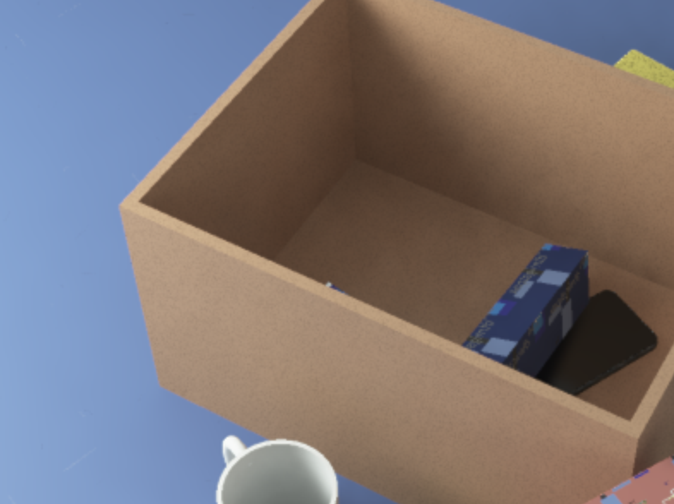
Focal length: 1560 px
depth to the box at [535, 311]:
1.20 metres
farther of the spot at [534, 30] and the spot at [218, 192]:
The spot at [534, 30]
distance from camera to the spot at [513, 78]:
1.24 metres
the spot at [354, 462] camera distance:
1.19 metres
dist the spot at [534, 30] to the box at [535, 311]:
0.43 metres
